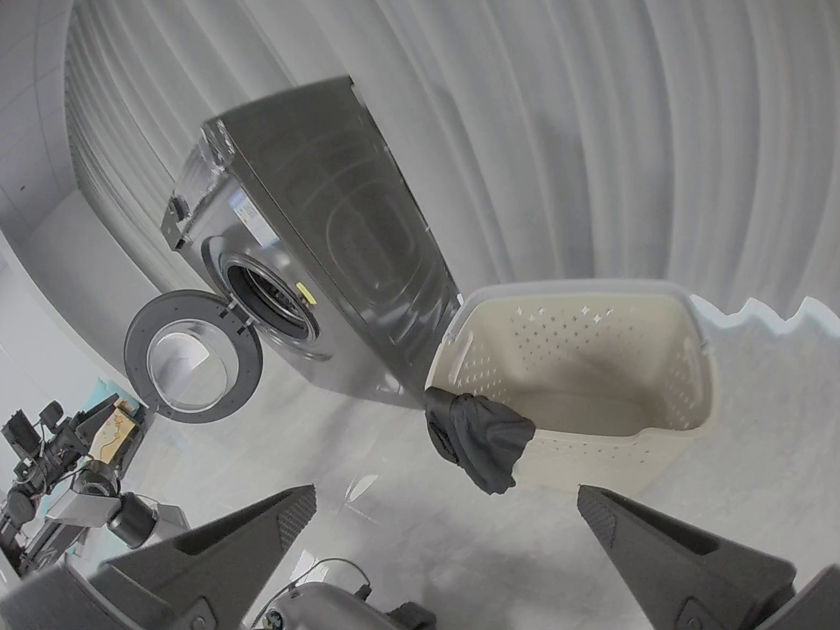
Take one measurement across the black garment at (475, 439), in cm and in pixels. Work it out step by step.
Real span ≈ 14.9 cm
Endpoints: (426, 419), (518, 458)
Span in pixels = √((518 − 426)² + (458 − 419)²) = 100 px
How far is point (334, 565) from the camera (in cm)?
60.9
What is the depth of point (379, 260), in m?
0.63
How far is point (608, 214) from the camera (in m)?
0.55
